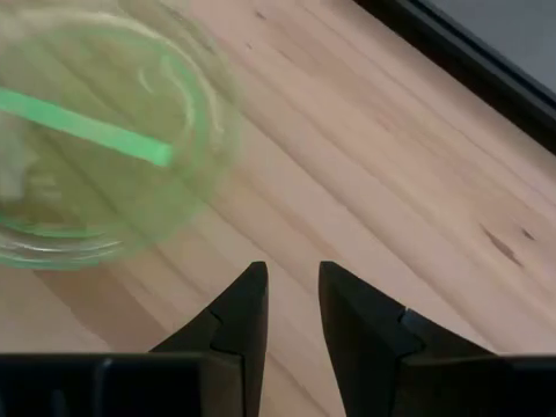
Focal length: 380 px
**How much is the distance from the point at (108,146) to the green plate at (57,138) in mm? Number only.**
29

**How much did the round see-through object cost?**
Can't tell from the photo.

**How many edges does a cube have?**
Twelve edges

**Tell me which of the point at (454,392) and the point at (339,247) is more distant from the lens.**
point at (339,247)

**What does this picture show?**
A black two-fingered gripper is held above a light wooden surface, with a round, see-through greenish object at the upper left and a dark-edged object at the upper right.

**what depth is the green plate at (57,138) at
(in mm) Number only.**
206

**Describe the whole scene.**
The view looks down at a pale wooden surface with diagonal grain and a few darker marks. A blurry, translucent round object with a bright green strip across it is at the upper left, and part of a black and grey object shows in the upper right corner. Two black gripper fingers reach in from the bottom edge, with a gap between them.

